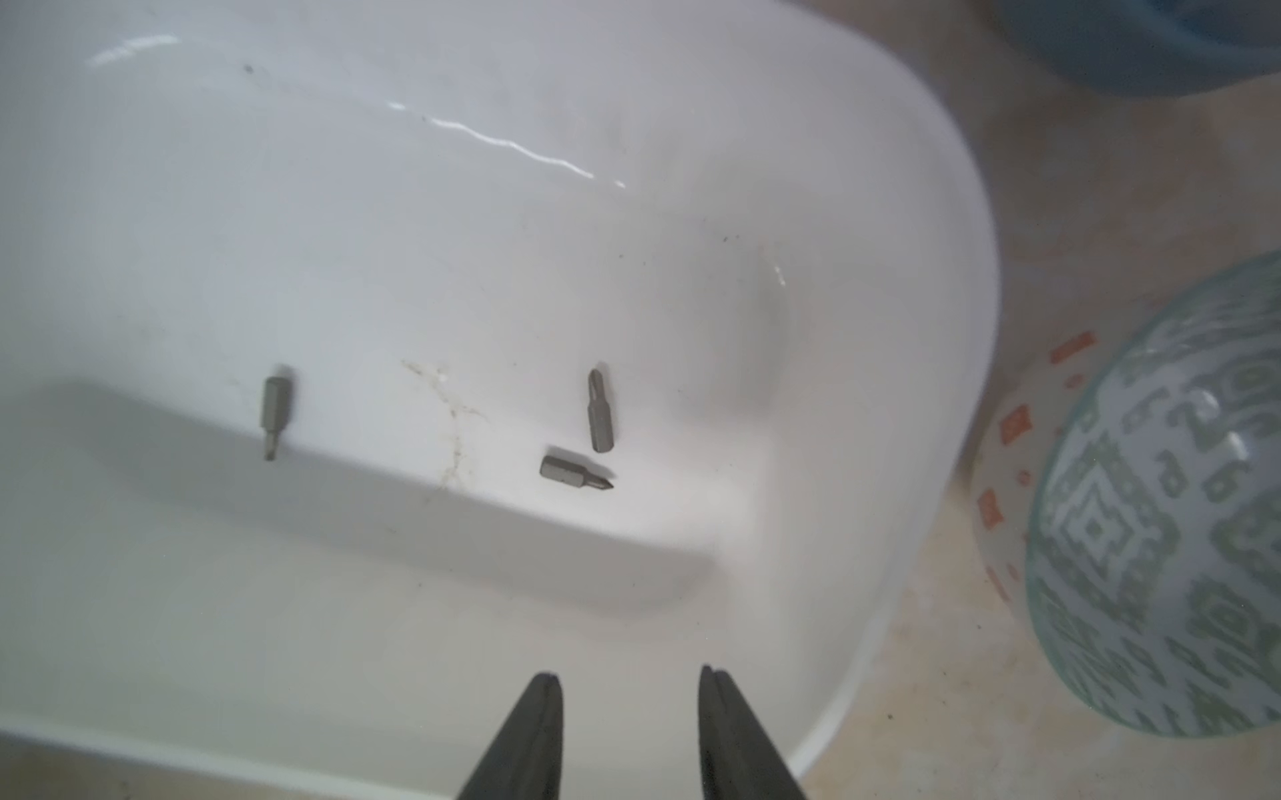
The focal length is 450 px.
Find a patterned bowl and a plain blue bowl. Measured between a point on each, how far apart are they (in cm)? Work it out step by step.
Patterned bowl: pixel (1154, 545), depth ≈ 15.5 cm
Plain blue bowl: pixel (1118, 45), depth ≈ 10.2 cm
Difference across the image ≈ 13.9 cm
Depth difference = 15.5 - 10.2 = 5.3 cm
Straight-line distance = sqrt(difference across the image^2 + depth difference^2) = sqrt(13.9^2 + 5.3^2) = 14.9 cm
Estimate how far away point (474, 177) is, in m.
0.14
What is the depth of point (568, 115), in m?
0.12
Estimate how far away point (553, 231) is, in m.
0.14
